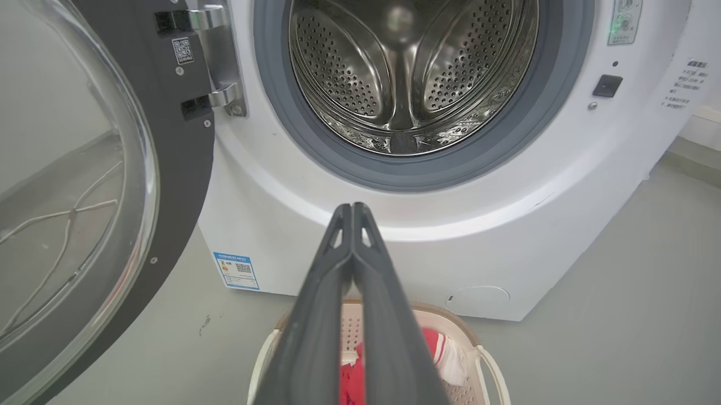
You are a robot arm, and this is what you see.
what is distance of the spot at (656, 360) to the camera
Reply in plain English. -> Relative to the camera, the spot at (656, 360) sits at a depth of 52 cm.
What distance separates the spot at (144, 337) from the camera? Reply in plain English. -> From where the picture was taken, the spot at (144, 337) is about 52 cm away.
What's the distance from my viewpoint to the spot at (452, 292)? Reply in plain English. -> The range from the camera to the spot at (452, 292) is 51 cm.
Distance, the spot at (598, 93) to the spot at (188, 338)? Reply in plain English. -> The distance from the spot at (598, 93) to the spot at (188, 338) is 73 cm.
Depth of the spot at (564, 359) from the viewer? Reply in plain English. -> Measured from the camera, the spot at (564, 359) is 53 cm away.
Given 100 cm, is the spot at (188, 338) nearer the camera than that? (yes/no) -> yes
